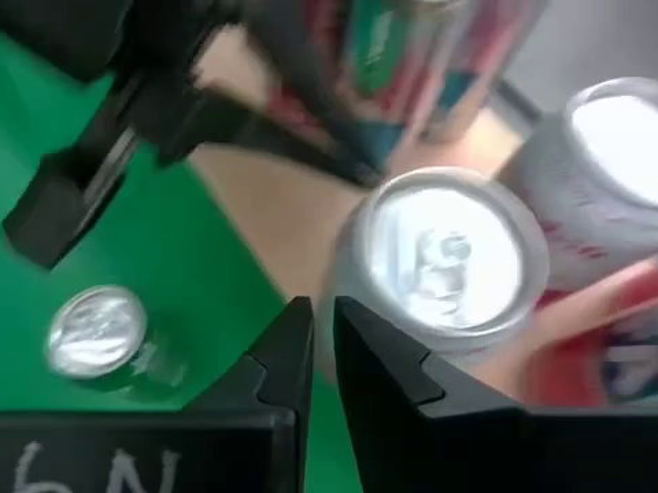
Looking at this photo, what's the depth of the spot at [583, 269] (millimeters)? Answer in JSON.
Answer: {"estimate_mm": 175}
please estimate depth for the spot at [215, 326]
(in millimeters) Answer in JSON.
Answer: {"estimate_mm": 380}
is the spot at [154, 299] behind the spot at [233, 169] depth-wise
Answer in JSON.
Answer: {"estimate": true}
